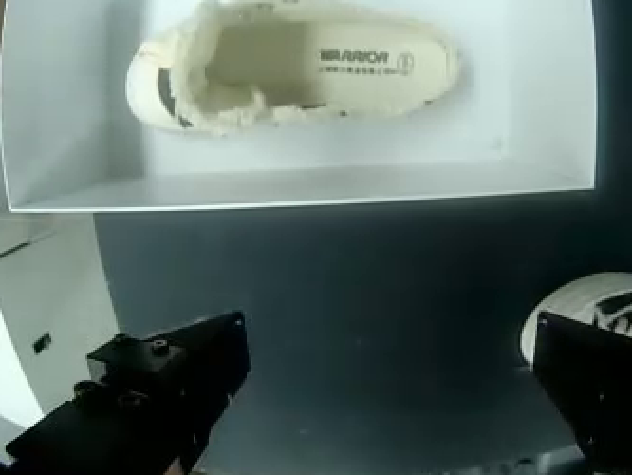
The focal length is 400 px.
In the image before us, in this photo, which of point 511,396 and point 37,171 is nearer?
point 37,171

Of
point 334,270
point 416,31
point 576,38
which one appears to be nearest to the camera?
point 576,38

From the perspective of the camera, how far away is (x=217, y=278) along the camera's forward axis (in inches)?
14.81

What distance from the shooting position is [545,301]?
327 millimetres

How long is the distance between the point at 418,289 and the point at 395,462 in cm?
20.9

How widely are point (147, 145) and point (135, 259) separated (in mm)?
119

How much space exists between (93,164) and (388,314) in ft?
0.977

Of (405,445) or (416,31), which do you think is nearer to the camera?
(416,31)

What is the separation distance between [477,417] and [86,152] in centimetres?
45.0

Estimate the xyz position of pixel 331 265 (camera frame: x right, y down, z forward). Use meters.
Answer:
(0.013, 0.025, 0.360)

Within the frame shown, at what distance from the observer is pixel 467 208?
332 millimetres

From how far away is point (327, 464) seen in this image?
1.315 ft

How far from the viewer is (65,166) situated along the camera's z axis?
28.1 cm

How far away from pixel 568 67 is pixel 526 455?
41.1 cm

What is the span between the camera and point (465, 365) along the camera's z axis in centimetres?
36.1

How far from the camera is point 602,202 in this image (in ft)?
1.047

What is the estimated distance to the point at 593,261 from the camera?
0.327m

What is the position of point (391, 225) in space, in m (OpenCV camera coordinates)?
(0.066, -0.010, 0.345)

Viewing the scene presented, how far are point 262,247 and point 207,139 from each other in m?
0.107

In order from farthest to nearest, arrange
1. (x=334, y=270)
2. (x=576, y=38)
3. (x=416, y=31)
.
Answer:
(x=334, y=270) > (x=416, y=31) > (x=576, y=38)

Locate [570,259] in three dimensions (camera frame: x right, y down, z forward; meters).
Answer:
(0.240, 0.030, 0.330)

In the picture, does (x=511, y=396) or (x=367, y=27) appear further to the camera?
(x=511, y=396)

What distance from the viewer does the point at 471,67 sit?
11.55 inches
